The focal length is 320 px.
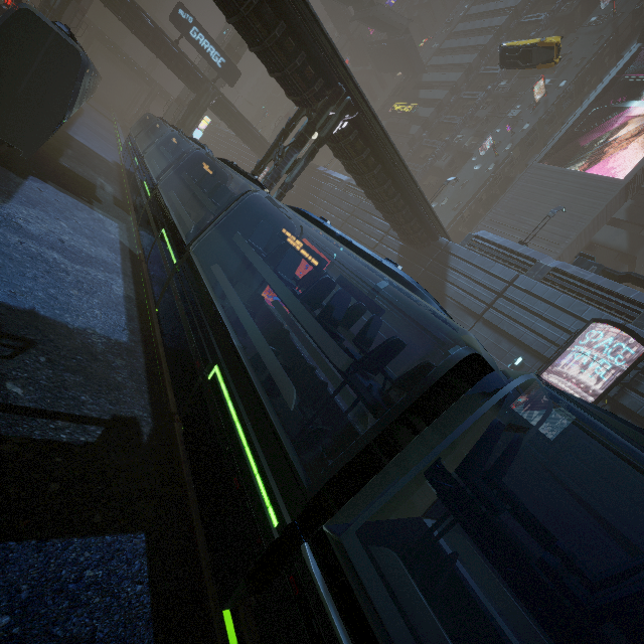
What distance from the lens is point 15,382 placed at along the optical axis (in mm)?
6230

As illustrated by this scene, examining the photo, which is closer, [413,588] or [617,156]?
[413,588]

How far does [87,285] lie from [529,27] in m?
64.7

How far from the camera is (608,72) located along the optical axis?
122 ft

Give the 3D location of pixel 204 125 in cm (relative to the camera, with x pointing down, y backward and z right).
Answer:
(-2428, -3975, -1447)

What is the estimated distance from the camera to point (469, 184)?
41.3 m

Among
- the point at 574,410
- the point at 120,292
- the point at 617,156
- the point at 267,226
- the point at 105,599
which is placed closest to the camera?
the point at 574,410

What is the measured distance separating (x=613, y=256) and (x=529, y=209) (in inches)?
338

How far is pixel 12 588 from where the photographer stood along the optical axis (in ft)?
13.2

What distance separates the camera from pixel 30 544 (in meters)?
4.46

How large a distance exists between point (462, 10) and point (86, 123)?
61320 millimetres

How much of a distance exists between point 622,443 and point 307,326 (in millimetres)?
4121

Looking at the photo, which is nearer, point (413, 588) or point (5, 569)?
point (413, 588)

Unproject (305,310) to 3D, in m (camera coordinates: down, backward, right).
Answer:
(-0.20, -5.67, -0.29)

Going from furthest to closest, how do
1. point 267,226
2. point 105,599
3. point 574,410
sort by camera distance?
point 267,226 → point 105,599 → point 574,410

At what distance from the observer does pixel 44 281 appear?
937cm

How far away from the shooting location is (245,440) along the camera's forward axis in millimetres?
4984

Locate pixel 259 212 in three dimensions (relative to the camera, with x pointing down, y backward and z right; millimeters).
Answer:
(-3303, -9742, -1903)

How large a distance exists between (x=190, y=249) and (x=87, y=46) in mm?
93266

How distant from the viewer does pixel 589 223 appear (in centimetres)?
2950

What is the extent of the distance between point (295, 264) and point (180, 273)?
4026mm

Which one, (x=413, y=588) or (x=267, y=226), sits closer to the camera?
(x=413, y=588)

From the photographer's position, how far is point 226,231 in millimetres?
9586
